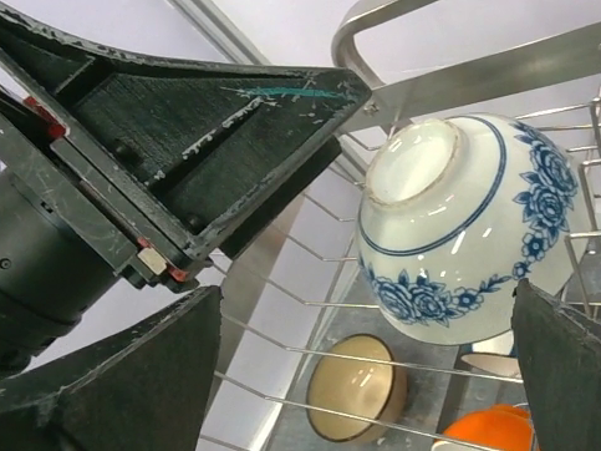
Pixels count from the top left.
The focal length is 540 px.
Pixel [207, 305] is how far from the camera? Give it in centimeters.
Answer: 13.8 centimeters
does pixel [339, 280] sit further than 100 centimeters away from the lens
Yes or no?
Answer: no
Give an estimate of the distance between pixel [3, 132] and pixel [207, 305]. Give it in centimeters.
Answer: 9.7 centimeters
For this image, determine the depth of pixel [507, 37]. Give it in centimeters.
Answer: 46.5 centimeters
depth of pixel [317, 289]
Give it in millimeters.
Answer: 866 millimeters
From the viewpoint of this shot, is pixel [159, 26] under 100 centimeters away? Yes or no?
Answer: yes
